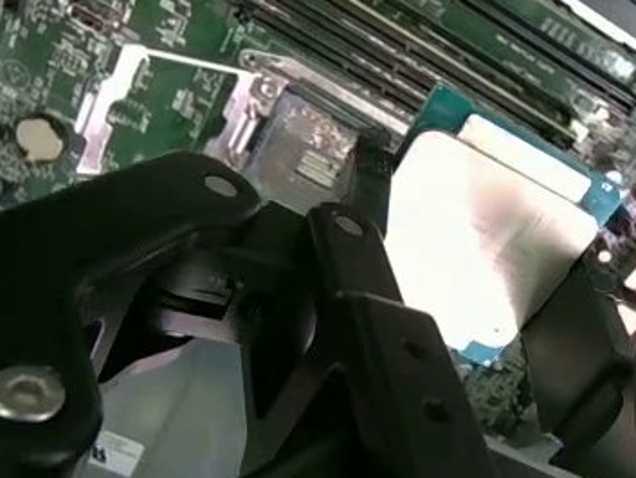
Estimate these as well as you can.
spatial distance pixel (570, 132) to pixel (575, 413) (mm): 180
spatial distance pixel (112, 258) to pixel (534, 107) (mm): 240
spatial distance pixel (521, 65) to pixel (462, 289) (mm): 173
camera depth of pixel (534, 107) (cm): 29.1
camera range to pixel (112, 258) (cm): 8.7
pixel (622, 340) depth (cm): 12.3
